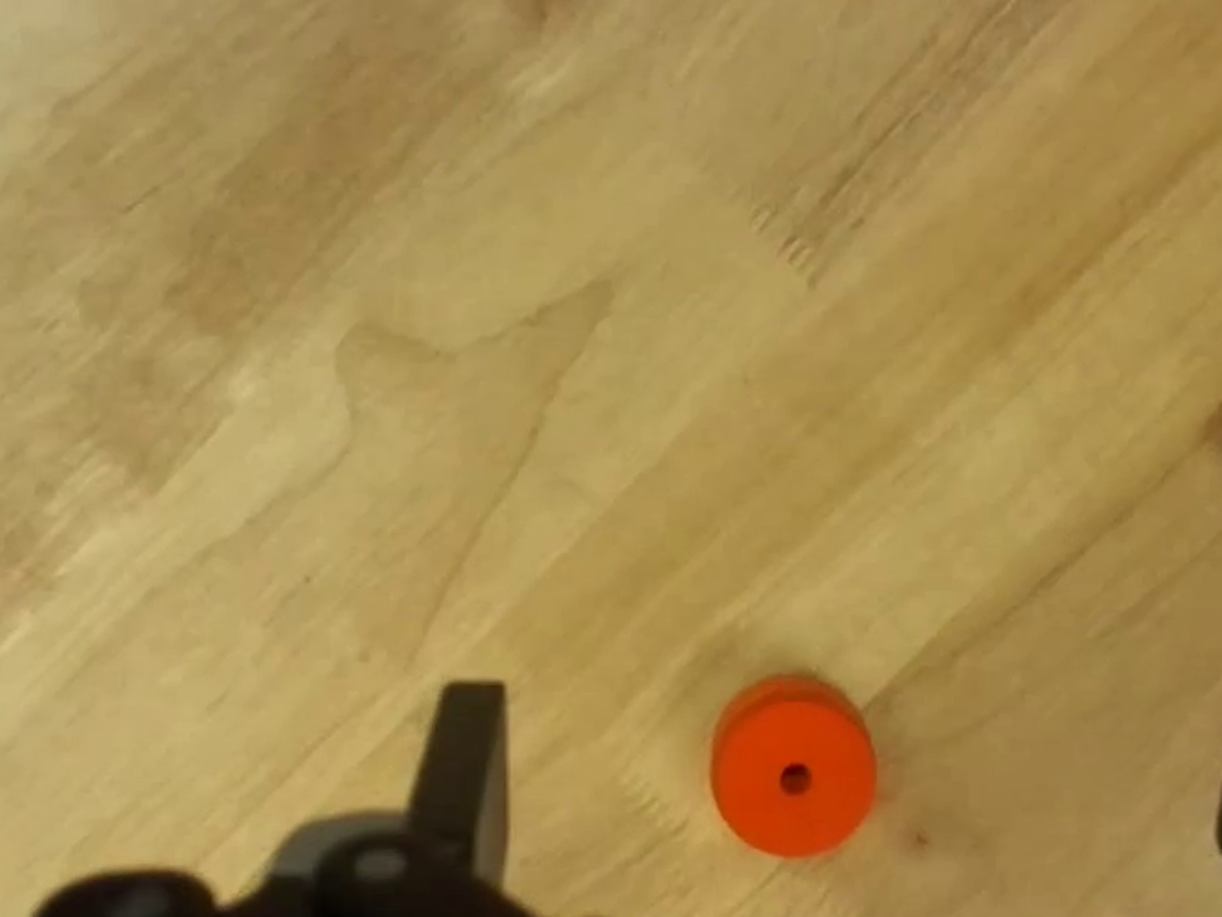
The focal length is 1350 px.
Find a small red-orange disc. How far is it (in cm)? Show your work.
Location: (791, 737)
Edge pixels: (793, 677), (793, 857)
Span in pixels = 857 - 677 = 180 px
Actual span ~ 4.0 cm
Depth = focal length * actual span / span in pixels = 1350 * 4.0 / 180 = 30.0 cm
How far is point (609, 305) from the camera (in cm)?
31.0
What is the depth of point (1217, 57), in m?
0.312
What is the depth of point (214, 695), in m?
0.313
